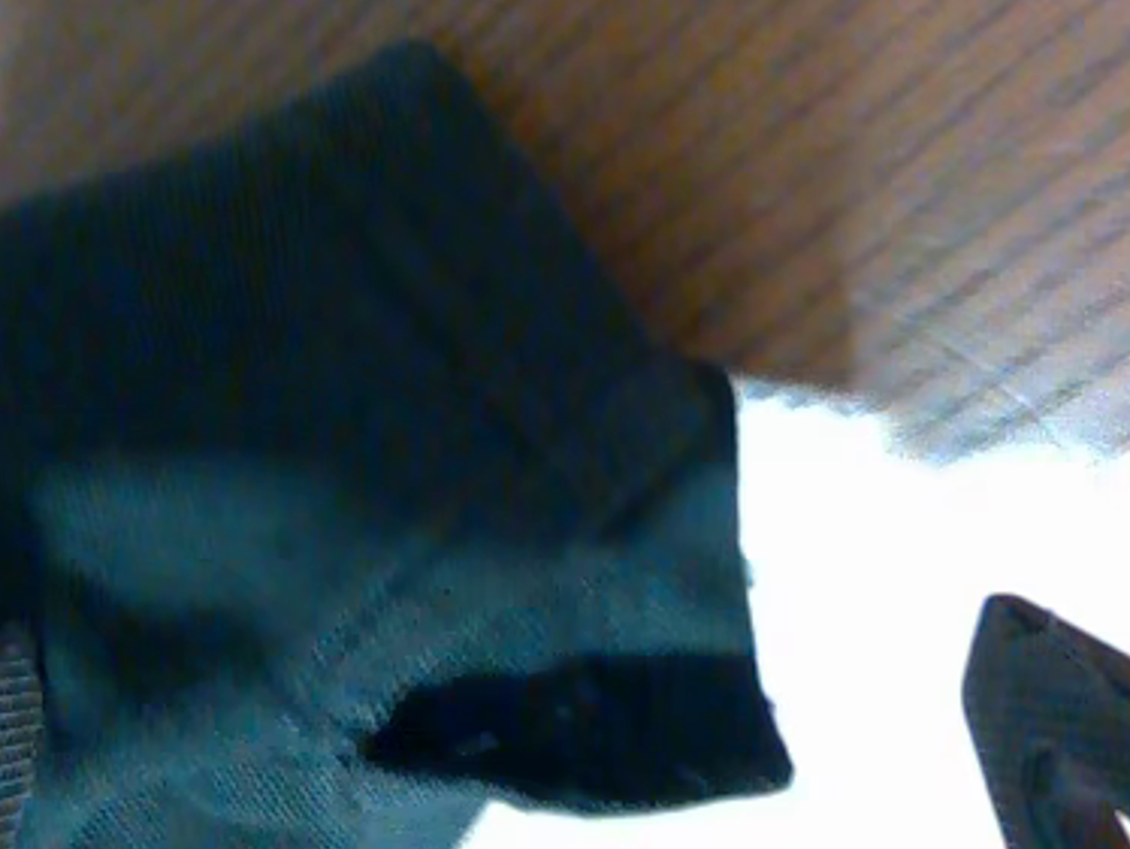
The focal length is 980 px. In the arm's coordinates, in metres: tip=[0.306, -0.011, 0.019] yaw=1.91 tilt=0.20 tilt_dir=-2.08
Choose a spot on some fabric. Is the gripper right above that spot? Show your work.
Fabric: pixel (246, 415)
Going straight down, the gripper lands at: (499, 658)
Gap right in the image ≈ -0.025 m
Gap up in the image ≈ 0.026 m
Image right, in the arm's axes = (cos(yaw), sin(yaw)) = (cos(1.91), sin(1.91)) = (-0.333, 0.943)
Image up, in the arm's axes = (-sin(yaw), cos(yaw)) = (-0.943, -0.333)
Move = gap right × image right + gap up × image up = -0.025 × (-0.333, 0.943) + 0.026 × (-0.943, -0.333) = (-0.016, -0.032) m
Target = tip + move = (0.306, -0.011) + (-0.016, -0.032) = (0.290, -0.043) m
Length of the move = √((-0.016)² + (-0.032)²) = 0.036 m
Lined up (within 0.02 m)? 0.036 ≥ 0.02, so no
